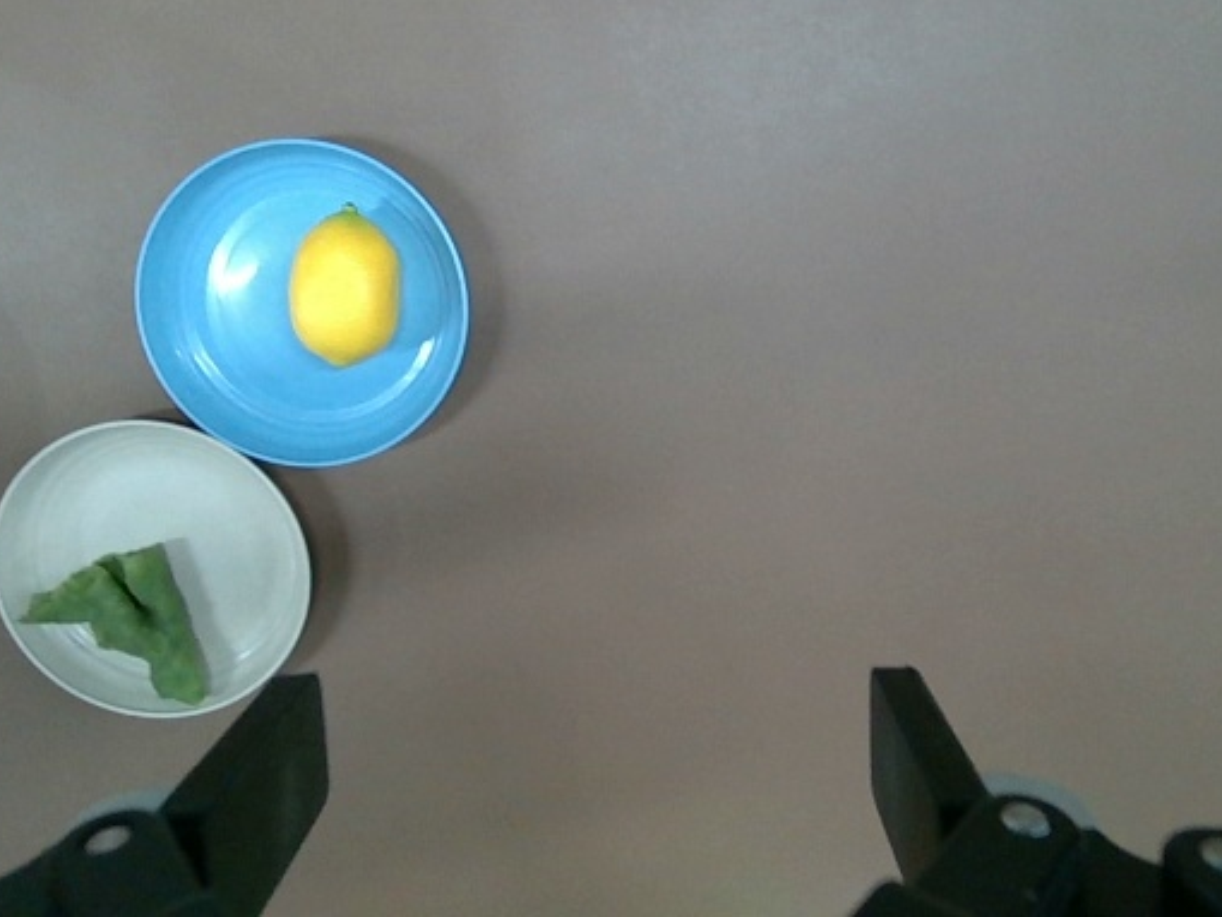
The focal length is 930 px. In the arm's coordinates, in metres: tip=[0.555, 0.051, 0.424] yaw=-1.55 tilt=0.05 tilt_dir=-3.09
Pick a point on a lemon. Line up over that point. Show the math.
Lemon: pixel (344, 286)
Going straight down, the gripper lands at: (636, 328)
Error right in the picture ≈ -0.160 m
Error up in the picture ≈ 0.034 m
Picture right, in the arm's axes = (cos(yaw), sin(yaw)) = (cos(-1.55), sin(-1.55)) = (0.021, -1.000)
Picture up, in the arm's axes = (-sin(yaw), cos(yaw)) = (1.000, 0.021)
Move = error right · picture right + error up · picture up = -0.160 · (0.021, -1.000) + 0.034 · (1.000, 0.021) = (0.031, 0.161) m
Goal = tip + move = (0.555, 0.051) + (0.031, 0.161) = (0.586, 0.212) m
Length of the move = √(0.031² + 0.161²) = 0.164 m
Already lined up (within 0.02 m)? 0.164 ≥ 0.02, so no
